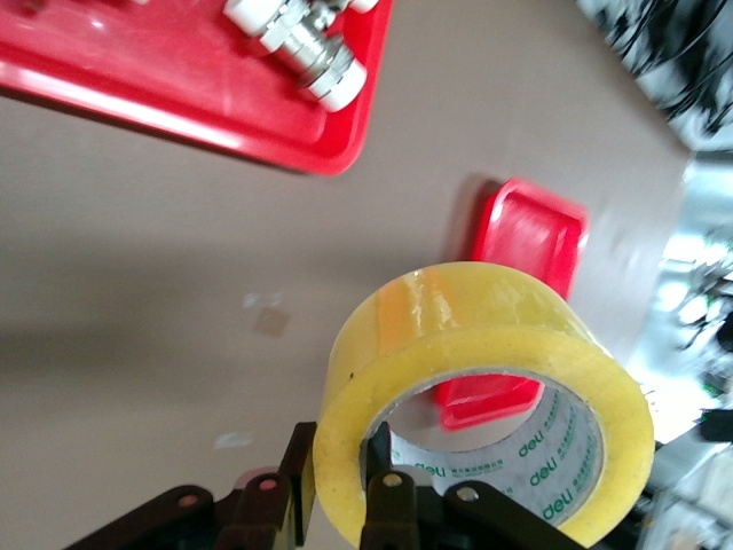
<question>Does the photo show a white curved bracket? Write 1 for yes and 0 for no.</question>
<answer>0</answer>
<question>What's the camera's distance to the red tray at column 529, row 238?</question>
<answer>0.630 m</answer>
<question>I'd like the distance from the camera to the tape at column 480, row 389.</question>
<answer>0.641 m</answer>
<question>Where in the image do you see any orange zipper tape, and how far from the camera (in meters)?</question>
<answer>Not in the image</answer>
